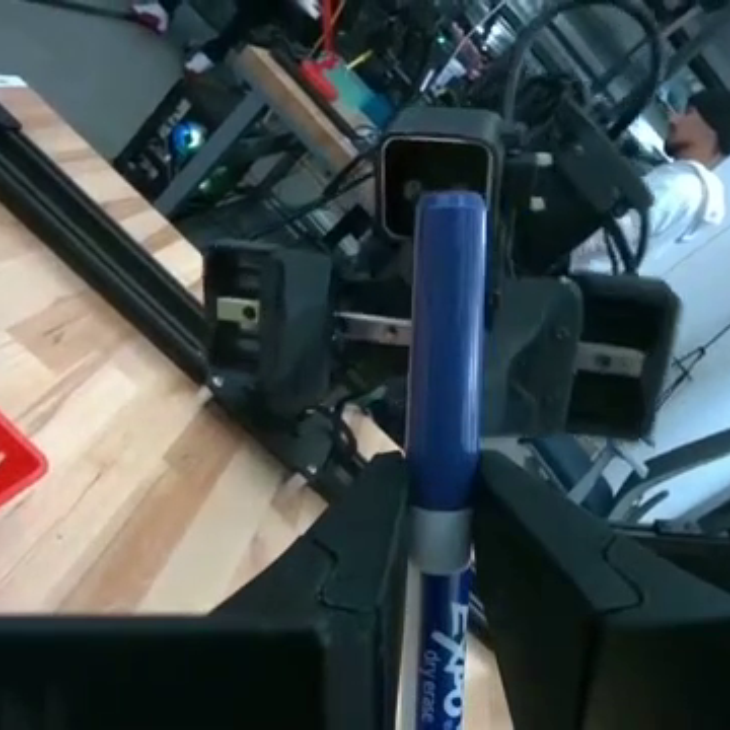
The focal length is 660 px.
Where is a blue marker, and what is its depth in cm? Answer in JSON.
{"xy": [449, 297], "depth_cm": 9.2}
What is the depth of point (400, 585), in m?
0.080
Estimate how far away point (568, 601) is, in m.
0.065
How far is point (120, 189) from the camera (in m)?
0.665
